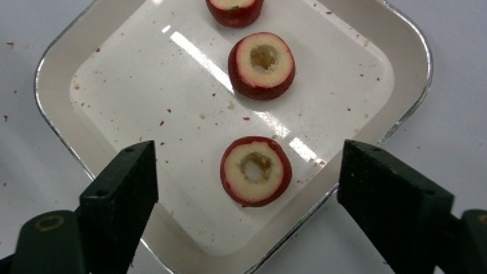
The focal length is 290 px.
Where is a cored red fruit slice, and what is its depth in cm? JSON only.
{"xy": [255, 162], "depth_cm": 12.5}
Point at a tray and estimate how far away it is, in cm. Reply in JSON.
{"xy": [134, 86], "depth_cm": 15.8}
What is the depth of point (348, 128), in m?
0.137
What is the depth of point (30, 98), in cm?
17.1
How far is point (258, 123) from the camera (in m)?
0.143
